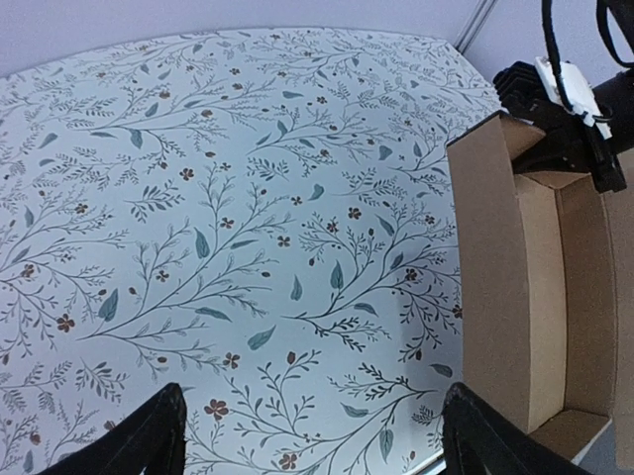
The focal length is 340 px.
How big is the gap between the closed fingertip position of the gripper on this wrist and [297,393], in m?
0.207

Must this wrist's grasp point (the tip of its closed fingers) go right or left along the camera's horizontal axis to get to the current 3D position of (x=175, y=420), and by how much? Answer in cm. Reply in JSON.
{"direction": "left", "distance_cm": 4.1}

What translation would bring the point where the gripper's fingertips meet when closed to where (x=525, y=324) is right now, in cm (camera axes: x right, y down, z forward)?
(13.2, 0.5, 8.5)

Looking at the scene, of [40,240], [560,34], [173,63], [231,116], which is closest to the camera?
[40,240]

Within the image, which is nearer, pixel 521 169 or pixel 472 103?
pixel 521 169

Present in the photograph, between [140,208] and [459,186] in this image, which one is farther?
[140,208]

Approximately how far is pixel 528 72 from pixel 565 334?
0.270 metres

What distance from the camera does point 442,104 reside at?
1.856ft

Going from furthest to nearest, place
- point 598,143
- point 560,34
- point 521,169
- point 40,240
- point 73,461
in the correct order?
point 560,34 > point 40,240 > point 521,169 > point 598,143 > point 73,461

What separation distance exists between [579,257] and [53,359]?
524 millimetres

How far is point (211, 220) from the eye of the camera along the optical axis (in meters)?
0.341

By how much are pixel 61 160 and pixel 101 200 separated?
0.092 metres

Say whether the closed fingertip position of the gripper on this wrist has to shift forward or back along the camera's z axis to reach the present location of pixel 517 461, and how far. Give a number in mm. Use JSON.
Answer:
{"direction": "back", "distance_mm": 41}

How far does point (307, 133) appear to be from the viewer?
437 mm

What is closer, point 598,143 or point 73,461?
point 73,461

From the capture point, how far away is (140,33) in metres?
0.459

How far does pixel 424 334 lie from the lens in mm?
335

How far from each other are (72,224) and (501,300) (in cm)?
39.7

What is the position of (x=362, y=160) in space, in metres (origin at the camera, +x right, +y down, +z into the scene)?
(0.064, -0.095, 0.436)

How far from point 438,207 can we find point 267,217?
227 mm

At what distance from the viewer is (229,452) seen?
23.8cm

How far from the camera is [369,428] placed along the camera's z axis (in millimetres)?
274

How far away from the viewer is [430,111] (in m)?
0.543

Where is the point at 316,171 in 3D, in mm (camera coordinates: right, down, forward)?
(3, -74, 406)

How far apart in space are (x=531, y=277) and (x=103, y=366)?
15.63 inches

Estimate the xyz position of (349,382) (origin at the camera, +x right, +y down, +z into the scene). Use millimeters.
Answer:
(33, 140, 293)

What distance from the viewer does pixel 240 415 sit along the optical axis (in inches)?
10.11
